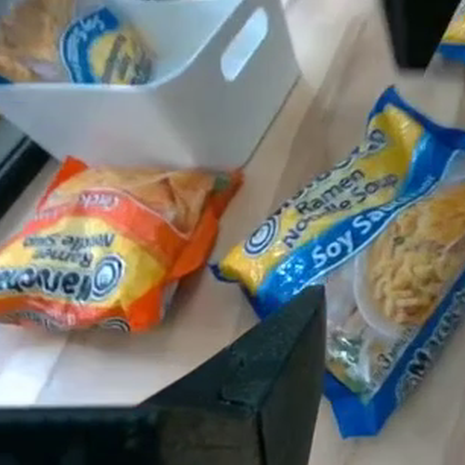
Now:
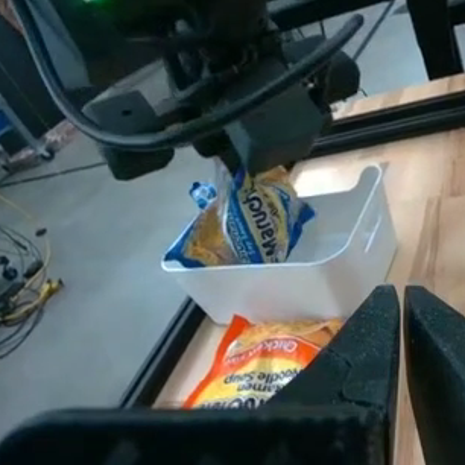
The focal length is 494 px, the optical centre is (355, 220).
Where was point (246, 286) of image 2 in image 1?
[66, 117]
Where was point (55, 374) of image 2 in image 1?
hidden
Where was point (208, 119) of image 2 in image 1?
moved
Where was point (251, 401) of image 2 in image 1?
[44, 275]
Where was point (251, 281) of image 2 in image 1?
[68, 111]
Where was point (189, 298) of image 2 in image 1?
[27, 130]
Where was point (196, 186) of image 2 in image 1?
out of view
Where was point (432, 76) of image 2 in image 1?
out of view
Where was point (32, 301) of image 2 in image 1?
out of view
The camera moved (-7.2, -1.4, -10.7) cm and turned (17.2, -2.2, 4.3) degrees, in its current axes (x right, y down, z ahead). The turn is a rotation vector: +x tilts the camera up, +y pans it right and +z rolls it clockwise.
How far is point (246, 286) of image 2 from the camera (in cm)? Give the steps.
In image 1: (66, 117)
Lens distortion: small
Corrected for the turn = (66, 117) rotated by (-17.2, 2.2, -4.3) degrees = (93, 288)
Shift in x = 93 − 246 = -153 px
Pixels from centre = 93 − 355 = -262 px
Depth = (focal length × move right − pixels from centre × move ahead) ÷ shift = (494 × (-7.2) − (-262) × (-10.7)) ÷ (-153) = (-3556.8 − 2803.4) ÷ (-153) = -6360.2 ÷ (-153) = 41.6 cm
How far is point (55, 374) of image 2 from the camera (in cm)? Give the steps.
In image 1: hidden, so can't triangulate
Depth by eye ≈ 198.7 cm
